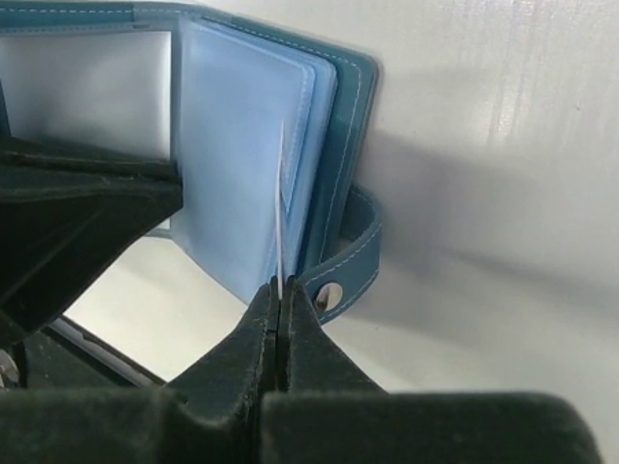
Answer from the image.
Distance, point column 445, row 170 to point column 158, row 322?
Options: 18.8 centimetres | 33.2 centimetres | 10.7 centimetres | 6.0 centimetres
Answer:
18.8 centimetres
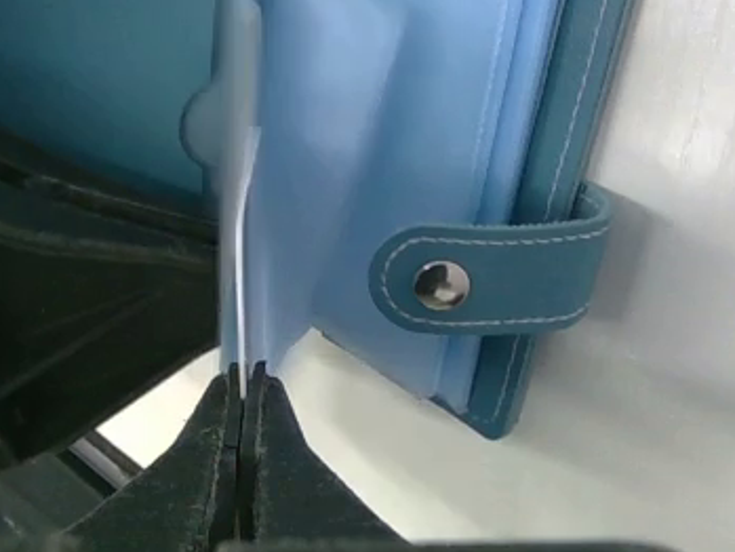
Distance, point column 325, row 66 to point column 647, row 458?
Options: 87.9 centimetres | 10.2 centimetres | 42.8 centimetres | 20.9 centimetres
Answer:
10.2 centimetres
